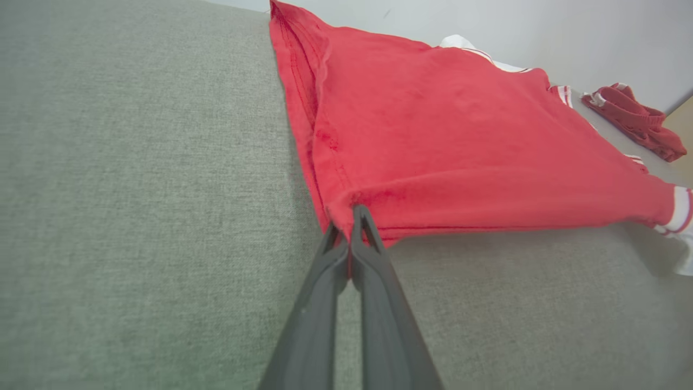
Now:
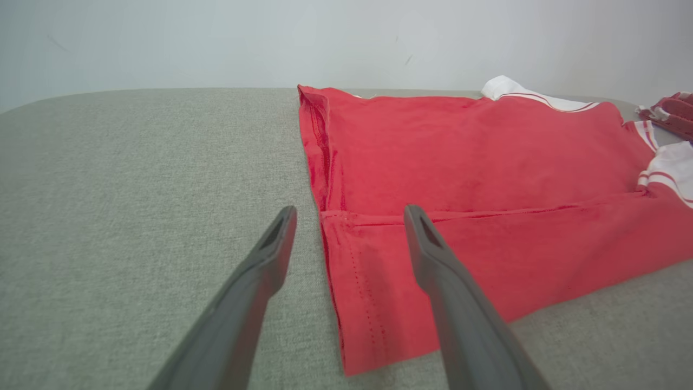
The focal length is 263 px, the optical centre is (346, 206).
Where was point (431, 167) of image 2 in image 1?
[385, 94]
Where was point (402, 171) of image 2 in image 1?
[357, 92]
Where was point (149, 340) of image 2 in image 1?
[97, 175]
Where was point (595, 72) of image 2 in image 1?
[556, 62]
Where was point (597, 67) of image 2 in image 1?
[559, 57]
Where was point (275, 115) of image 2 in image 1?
[243, 26]
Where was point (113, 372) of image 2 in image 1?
[60, 195]
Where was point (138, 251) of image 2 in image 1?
[92, 108]
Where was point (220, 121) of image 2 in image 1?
[185, 20]
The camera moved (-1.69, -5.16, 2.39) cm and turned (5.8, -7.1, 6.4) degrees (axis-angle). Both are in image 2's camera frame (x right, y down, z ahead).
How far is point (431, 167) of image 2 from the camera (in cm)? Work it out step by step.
In image 1: (385, 94)
Lens distortion: small
With the camera's turn undone = (385, 94) rotated by (-5.8, 7.1, -6.4) degrees = (406, 117)
Shift in y = 117 - 167 = -50 px
Pixels from centre = 117 - 206 = -89 px
Depth = (focal length × move down - pixels from centre × move ahead) / shift = (263 × (-5.16) - (-89) × 2.39) / (-50) = (-1357.08 - (-212.71)) / (-50) = -1144.37 / (-50) = 22.9 cm
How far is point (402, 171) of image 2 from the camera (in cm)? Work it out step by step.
In image 1: (357, 92)
Lens distortion: small
With the camera's turn undone = (357, 92) rotated by (-5.8, 7.1, -6.4) degrees = (378, 119)
Shift in y = 119 - 171 = -52 px
Pixels from centre = 119 - 206 = -87 px
Depth = (focal length × move down - pixels from centre × move ahead) / shift = (263 × (-5.16) - (-87) × 2.39) / (-52) = (-1357.08 - (-207.93)) / (-52) = -1149.15 / (-52) = 22.1 cm
